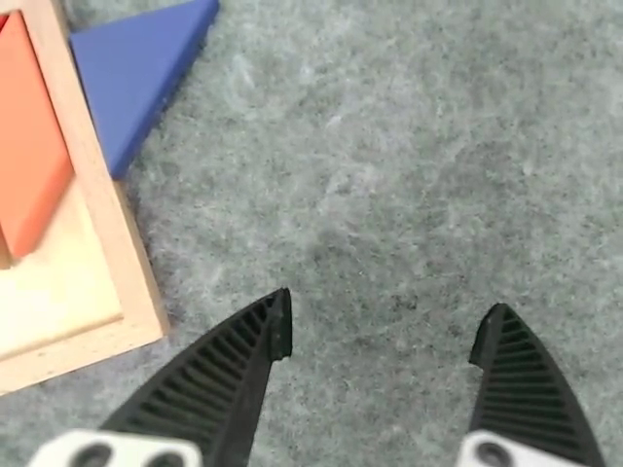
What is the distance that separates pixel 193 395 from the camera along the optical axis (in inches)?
3.46

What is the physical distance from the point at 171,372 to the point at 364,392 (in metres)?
0.082

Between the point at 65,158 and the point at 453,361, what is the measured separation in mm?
146

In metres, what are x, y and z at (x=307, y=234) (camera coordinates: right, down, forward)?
(0.000, 0.002, 0.154)

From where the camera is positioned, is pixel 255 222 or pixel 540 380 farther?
pixel 255 222

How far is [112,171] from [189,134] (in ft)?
0.093

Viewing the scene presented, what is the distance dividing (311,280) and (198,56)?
8.7 cm

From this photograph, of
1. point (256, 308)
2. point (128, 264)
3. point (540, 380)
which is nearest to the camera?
point (540, 380)

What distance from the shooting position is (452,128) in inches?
6.29

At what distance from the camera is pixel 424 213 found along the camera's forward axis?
0.158 m

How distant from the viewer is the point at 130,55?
5.65 inches

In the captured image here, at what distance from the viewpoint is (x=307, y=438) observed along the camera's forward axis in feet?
0.495

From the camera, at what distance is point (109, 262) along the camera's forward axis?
14.1 cm

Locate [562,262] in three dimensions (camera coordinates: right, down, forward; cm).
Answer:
(9.2, 1.2, 16.1)

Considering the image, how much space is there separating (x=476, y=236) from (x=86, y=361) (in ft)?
0.449

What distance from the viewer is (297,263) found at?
153 mm

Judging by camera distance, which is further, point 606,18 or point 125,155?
point 606,18

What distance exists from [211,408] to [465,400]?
105 millimetres

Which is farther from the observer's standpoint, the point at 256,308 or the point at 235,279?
the point at 235,279

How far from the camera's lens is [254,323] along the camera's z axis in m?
0.112

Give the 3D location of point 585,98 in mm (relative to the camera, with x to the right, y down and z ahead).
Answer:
(103, -48, 164)

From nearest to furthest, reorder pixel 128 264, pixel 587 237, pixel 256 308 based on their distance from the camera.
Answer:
pixel 256 308
pixel 128 264
pixel 587 237

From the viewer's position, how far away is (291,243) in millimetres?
153
